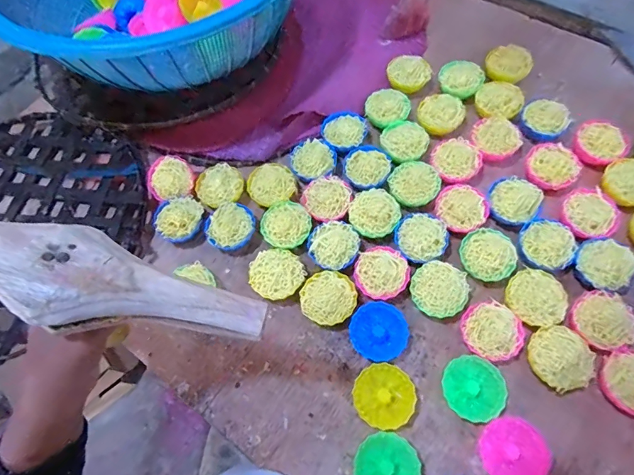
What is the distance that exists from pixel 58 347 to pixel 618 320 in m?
0.508

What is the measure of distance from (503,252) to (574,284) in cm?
10.1

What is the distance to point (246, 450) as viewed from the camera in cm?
41.1

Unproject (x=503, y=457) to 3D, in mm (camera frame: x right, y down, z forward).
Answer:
(177, 209, 382)

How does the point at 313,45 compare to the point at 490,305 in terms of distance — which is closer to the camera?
the point at 490,305

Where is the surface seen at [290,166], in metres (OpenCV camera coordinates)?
(-0.035, -0.092, 0.524)

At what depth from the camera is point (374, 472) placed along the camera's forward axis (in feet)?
1.253

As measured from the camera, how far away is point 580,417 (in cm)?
41.0

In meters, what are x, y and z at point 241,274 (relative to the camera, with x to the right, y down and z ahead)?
(-0.094, 0.046, 0.501)

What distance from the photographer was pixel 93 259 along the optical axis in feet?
0.869

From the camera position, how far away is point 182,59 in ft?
1.503

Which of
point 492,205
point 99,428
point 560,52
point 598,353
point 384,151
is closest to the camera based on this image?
point 598,353

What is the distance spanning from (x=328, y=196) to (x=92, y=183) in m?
0.327

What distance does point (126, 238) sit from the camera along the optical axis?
505 mm

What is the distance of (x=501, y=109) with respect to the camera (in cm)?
52.5

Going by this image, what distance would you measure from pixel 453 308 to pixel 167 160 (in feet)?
1.279

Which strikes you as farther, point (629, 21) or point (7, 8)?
point (629, 21)

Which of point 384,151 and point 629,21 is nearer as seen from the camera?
point 384,151

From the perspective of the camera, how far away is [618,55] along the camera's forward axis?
0.572 meters

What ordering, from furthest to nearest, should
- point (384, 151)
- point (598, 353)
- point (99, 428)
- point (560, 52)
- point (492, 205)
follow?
point (99, 428)
point (560, 52)
point (384, 151)
point (492, 205)
point (598, 353)

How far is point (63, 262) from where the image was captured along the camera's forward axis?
25.8 cm

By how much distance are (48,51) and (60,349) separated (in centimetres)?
31.6

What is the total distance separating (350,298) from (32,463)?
0.305 meters
